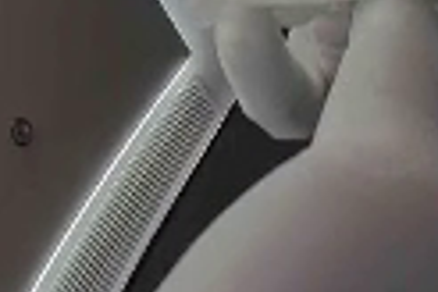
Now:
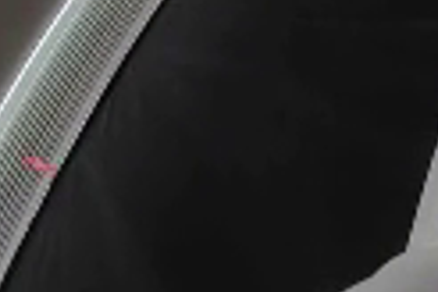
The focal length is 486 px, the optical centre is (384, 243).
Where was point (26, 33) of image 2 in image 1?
[55, 221]
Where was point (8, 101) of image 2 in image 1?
[38, 286]
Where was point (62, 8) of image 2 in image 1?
[88, 197]
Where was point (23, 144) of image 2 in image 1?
out of view
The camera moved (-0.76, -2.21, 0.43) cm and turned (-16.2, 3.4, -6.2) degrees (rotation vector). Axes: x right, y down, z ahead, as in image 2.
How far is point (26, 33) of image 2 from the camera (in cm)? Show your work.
Match in image 1: (55, 221)
Lens distortion: too large to triangulate
Estimated depth: about 98.3 cm
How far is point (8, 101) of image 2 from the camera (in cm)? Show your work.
Match in image 1: (38, 286)
Lens distortion: too large to triangulate
Estimated depth: about 96.6 cm
